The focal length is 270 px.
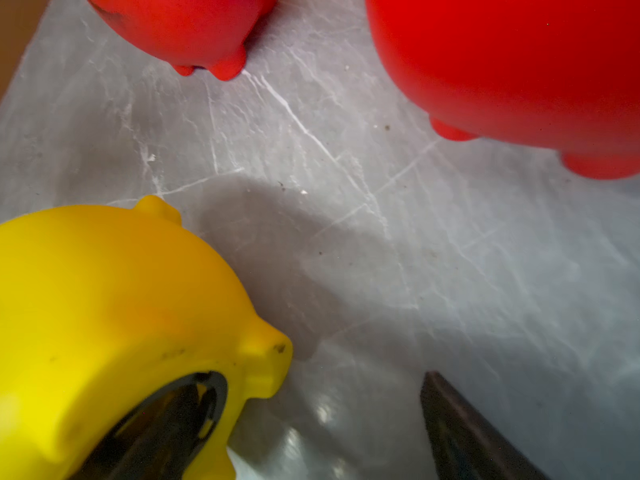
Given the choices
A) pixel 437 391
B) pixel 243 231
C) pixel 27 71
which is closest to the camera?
pixel 437 391

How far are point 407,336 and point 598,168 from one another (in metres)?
0.08

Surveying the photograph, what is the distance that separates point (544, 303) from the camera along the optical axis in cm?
9.5

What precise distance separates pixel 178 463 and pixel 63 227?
0.236 ft

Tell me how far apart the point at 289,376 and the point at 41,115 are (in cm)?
41.1

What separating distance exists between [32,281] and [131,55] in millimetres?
277

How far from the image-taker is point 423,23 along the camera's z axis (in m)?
0.06

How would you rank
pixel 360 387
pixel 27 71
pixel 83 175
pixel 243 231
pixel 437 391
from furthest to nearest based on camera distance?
pixel 27 71, pixel 83 175, pixel 243 231, pixel 360 387, pixel 437 391

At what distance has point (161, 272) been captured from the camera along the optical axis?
78mm

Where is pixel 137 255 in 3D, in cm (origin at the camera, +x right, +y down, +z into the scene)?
(-5.4, 0.4, 7.7)

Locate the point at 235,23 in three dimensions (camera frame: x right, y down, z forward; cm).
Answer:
(-4.8, -11.4, 14.8)

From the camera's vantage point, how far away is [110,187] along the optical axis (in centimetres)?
21.2

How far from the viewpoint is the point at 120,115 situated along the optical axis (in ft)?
0.76

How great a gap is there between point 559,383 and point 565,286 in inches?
1.15

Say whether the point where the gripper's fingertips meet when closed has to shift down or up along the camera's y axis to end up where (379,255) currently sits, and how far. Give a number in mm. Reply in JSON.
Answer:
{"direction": "up", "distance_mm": 43}

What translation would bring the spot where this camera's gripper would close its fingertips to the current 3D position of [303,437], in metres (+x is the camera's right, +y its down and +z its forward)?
(-0.004, 0.029, 0.019)

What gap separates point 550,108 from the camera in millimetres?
62

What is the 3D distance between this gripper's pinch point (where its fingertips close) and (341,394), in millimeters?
23

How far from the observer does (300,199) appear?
0.14 m

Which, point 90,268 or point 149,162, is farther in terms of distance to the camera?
point 149,162

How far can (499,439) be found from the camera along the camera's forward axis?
78 millimetres

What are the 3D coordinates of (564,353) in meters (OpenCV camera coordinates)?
(0.079, 0.034, 0.091)

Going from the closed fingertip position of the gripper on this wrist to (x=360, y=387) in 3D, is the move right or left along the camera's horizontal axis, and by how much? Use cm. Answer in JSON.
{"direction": "right", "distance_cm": 1.9}

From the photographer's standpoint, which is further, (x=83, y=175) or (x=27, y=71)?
(x=27, y=71)

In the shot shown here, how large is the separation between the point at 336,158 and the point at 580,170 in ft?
0.31

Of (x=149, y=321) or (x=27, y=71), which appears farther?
(x=27, y=71)

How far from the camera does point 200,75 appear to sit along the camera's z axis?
198 mm
